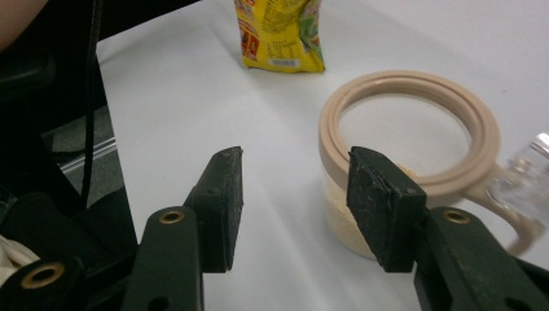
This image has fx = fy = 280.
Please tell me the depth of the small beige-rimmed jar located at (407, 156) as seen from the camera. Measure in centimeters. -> 22.8 cm, roughly.
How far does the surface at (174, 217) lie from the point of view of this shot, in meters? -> 0.072 m, roughly.
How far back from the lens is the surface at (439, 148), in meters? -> Its depth is about 0.226 m.
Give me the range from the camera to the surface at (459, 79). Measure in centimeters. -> Roughly 26.8 cm from the viewpoint.
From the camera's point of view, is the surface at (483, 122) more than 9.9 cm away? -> Yes
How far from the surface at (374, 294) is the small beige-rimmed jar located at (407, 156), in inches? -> roughly 4.4 in
